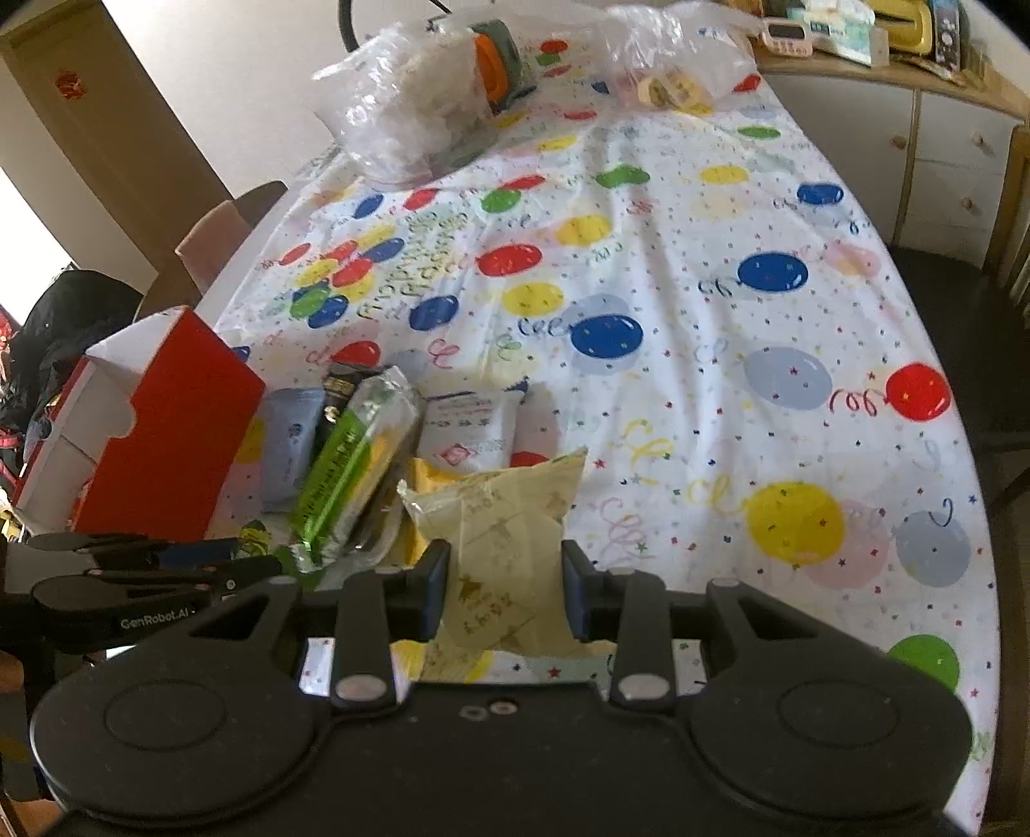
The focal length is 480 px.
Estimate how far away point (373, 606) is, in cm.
8.0
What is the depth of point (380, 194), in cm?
50.5
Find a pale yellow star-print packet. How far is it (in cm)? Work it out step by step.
Location: (503, 548)
Endpoints: (493, 472), (530, 655)
Apparent span = √((530 - 493)² + (655 - 472)²) = 187 px
Real span ≈ 5.6 cm
Depth = focal length × real span / apparent span = 480 × 5.6 / 187 = 14.4 cm
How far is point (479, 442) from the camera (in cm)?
25.2
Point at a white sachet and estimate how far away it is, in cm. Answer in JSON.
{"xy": [474, 429], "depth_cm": 25.8}
